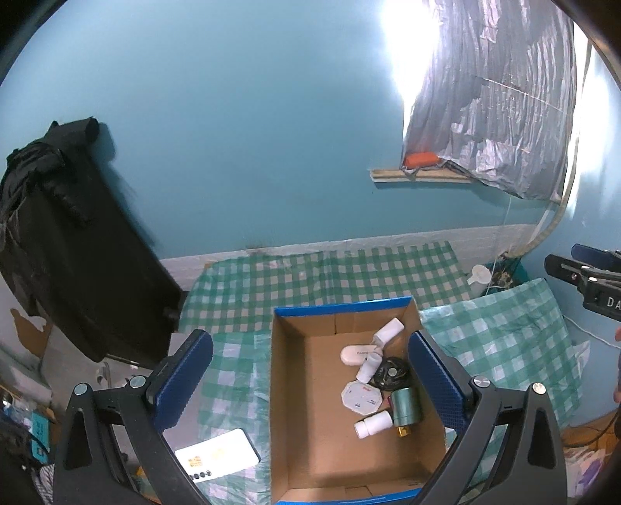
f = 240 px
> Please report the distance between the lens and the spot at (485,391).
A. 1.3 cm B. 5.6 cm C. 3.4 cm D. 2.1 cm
B
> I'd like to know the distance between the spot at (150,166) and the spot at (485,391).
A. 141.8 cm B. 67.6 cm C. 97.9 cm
C
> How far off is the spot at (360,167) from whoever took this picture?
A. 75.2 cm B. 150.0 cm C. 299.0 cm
A
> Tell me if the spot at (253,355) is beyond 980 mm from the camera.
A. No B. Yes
A
